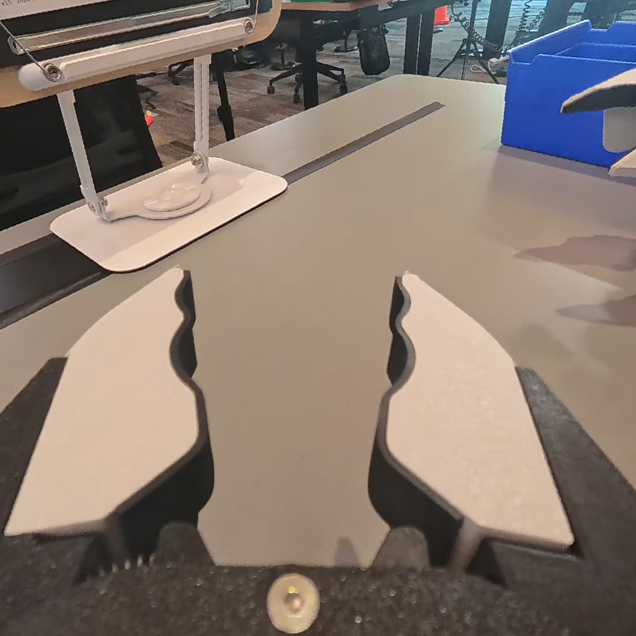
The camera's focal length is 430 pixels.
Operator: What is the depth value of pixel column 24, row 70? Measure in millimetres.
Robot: 279 mm
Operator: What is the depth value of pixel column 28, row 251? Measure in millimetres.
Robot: 409 mm
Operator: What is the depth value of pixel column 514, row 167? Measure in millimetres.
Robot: 491 mm
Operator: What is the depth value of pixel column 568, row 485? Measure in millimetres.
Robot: 70 mm
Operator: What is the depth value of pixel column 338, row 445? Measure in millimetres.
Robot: 239 mm
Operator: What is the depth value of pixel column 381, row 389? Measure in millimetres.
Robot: 266 mm
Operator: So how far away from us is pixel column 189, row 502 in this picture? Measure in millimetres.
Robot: 72 mm
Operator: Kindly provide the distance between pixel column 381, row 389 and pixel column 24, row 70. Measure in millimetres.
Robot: 318 mm
